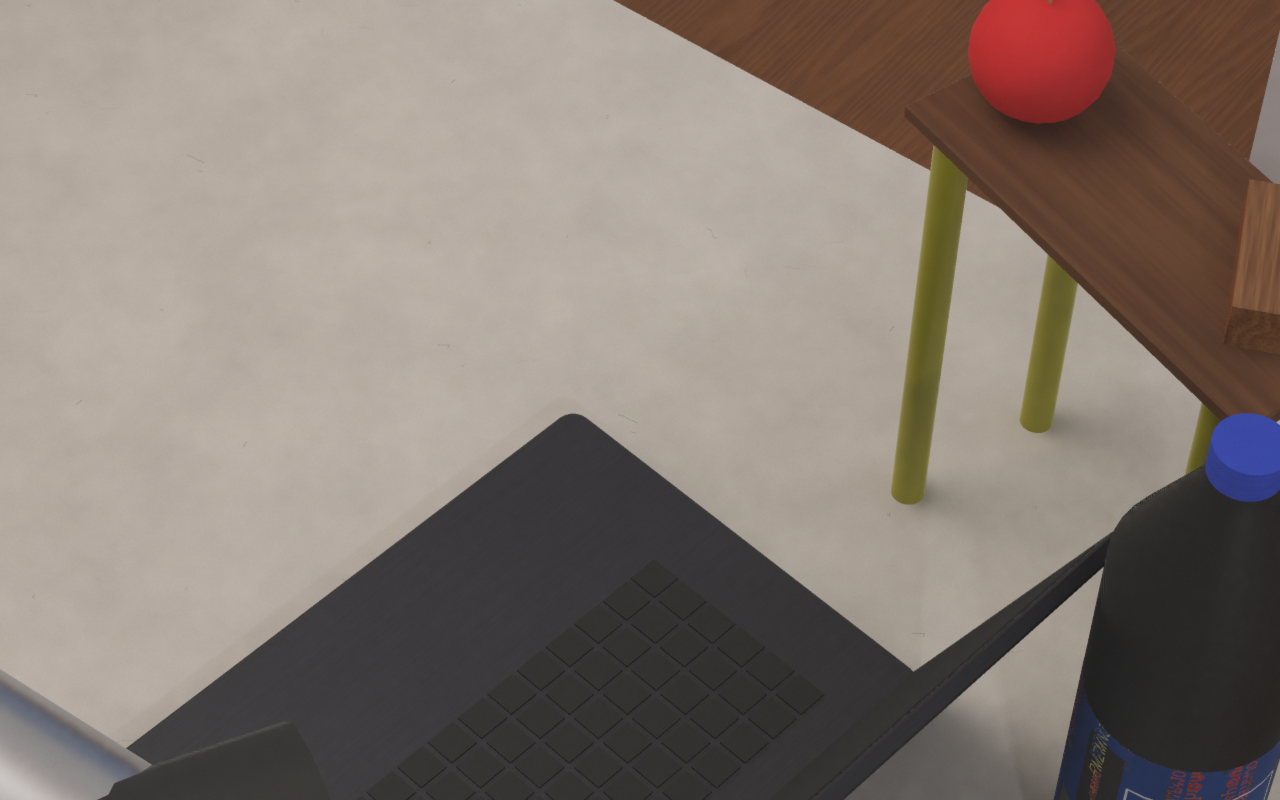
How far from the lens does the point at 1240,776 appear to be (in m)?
1.258

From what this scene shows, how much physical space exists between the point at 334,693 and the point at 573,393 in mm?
223

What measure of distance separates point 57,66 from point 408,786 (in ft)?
1.731

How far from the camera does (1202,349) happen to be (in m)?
1.262

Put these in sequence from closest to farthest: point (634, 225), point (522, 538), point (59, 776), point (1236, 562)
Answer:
point (59, 776) < point (1236, 562) < point (522, 538) < point (634, 225)

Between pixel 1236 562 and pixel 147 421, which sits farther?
pixel 147 421

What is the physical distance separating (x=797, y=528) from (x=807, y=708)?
0.116 metres

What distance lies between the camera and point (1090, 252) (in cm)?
129.5

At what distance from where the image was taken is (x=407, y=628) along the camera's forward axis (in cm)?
146.5

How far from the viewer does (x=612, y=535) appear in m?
1.503

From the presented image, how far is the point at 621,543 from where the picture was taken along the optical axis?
1500mm

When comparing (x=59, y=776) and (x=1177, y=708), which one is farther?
(x=1177, y=708)

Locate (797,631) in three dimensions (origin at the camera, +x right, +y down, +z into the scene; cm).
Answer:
(7.5, 11.0, 146.8)

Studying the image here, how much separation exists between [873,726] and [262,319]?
46.2 centimetres

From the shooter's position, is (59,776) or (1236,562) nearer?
(59,776)

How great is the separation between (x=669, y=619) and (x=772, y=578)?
0.183ft

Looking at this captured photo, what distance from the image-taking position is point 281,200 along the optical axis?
5.446ft

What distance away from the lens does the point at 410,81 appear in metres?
1.720

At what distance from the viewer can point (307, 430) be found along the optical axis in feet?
5.111

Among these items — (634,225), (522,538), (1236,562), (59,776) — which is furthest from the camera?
(634,225)

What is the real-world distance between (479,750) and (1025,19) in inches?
16.34

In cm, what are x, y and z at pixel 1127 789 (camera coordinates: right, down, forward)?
(20.1, 16.0, 127.4)

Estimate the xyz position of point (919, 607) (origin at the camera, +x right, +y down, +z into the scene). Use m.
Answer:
(0.135, 0.100, 1.492)
